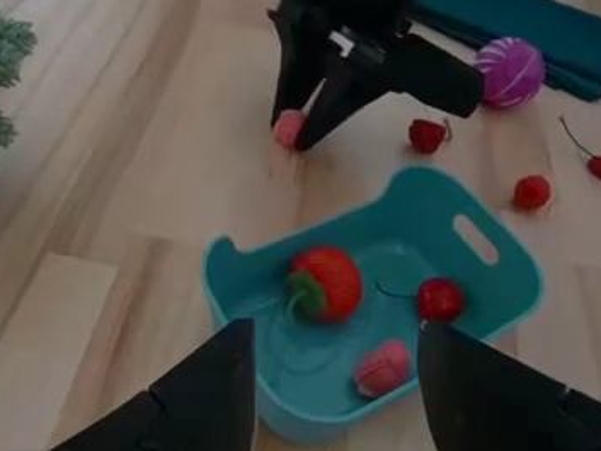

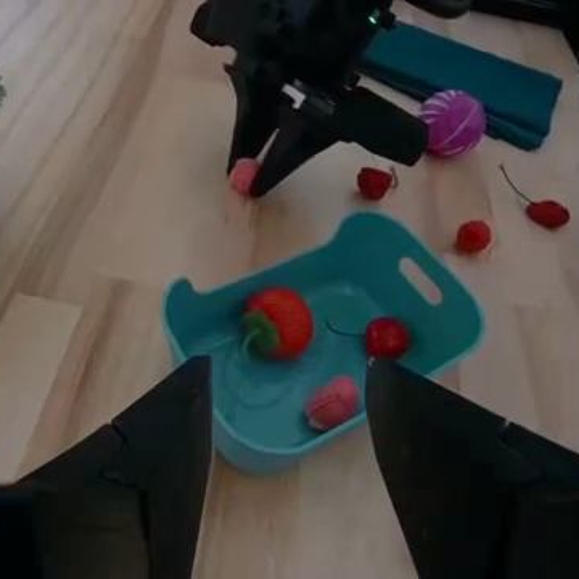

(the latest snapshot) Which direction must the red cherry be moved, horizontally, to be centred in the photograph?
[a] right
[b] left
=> [b]
